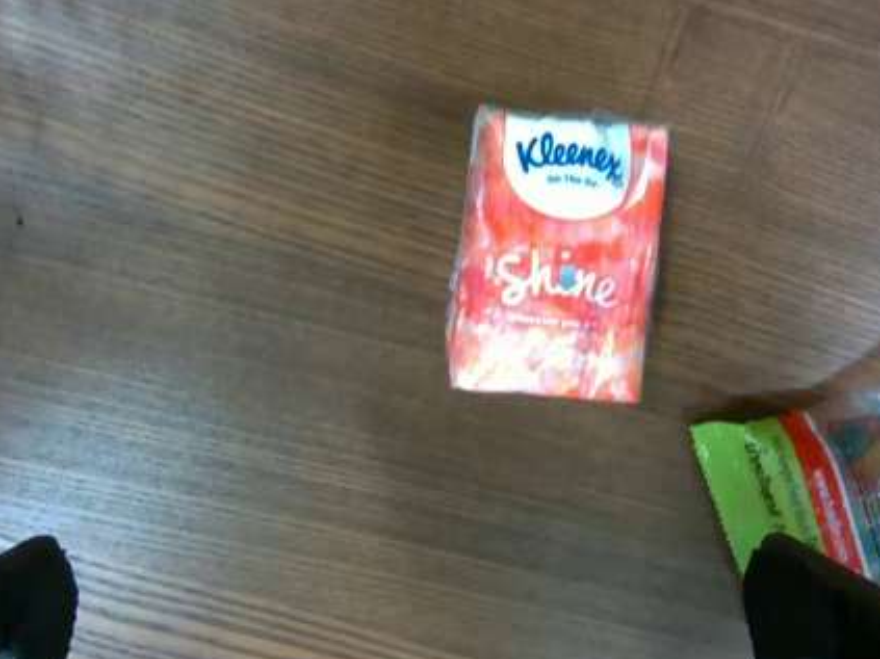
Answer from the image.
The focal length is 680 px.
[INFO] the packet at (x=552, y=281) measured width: 5 cm.
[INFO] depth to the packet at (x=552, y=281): 18 cm.
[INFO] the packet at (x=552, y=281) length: 7 cm.
